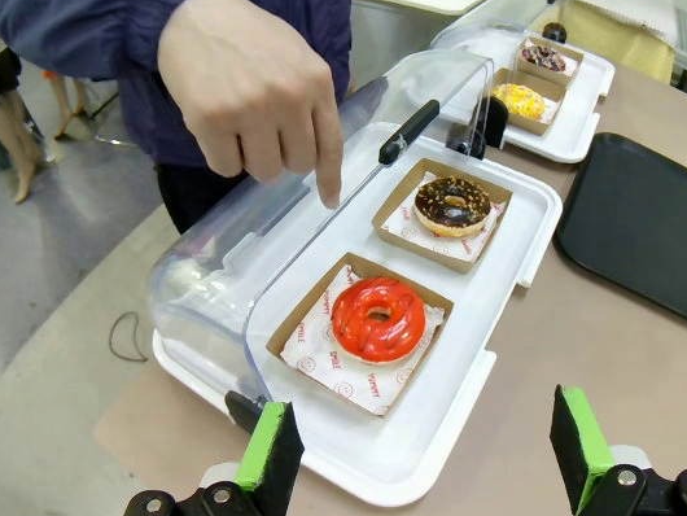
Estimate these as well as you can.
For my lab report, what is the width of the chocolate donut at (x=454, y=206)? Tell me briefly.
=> I'd say 0.093 meters.
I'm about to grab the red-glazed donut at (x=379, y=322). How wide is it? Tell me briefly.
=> 0.089 meters or so.
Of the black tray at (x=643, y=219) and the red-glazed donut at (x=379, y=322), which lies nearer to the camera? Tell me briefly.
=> I'd say the red-glazed donut.
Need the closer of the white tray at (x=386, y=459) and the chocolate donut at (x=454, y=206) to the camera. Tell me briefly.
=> I'd say the white tray.
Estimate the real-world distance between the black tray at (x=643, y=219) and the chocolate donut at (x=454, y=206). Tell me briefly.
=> ~0.297 meters
